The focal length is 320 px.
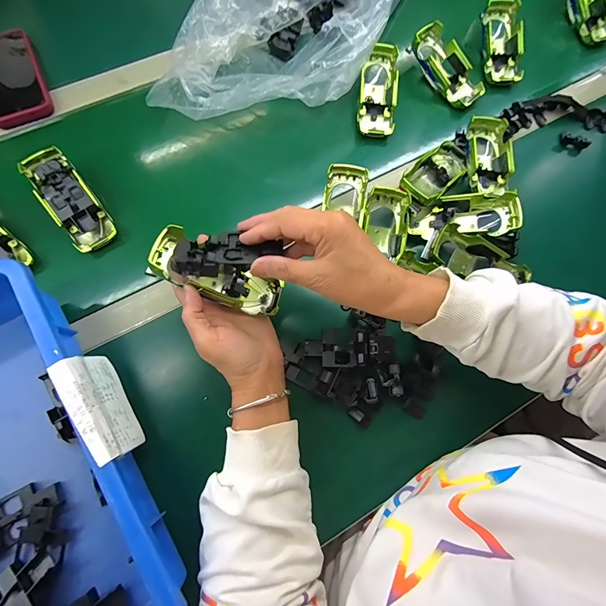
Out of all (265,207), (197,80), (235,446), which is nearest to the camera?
(235,446)

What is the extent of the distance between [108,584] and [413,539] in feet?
0.942

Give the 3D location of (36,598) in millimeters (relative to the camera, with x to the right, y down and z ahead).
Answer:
(-234, 259, 279)

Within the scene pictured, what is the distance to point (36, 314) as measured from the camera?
0.973 ft

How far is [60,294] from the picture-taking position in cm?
39.1

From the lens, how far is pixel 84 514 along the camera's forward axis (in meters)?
0.315

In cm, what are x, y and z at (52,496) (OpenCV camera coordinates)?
(-24.4, 18.8, 30.9)

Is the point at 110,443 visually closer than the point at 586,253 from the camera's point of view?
Yes

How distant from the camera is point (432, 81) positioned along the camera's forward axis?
49.4 cm

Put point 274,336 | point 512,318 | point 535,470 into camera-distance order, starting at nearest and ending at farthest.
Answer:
point 535,470 < point 512,318 < point 274,336

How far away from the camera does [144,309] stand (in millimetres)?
380

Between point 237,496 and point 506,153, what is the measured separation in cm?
51.9

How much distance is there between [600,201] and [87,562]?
0.760 meters

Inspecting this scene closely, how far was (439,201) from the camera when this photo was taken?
0.411m

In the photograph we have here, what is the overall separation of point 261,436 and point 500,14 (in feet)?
2.415

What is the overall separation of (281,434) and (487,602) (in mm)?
180

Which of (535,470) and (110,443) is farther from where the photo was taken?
(110,443)

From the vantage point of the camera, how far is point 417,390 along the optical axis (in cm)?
36.7

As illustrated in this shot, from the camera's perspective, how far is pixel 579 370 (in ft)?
0.874

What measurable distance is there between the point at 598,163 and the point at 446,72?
265 mm

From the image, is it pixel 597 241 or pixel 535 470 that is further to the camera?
pixel 597 241

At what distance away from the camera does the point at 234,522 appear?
26.1 cm

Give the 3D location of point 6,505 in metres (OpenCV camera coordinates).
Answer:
(-0.292, 0.200, 0.313)
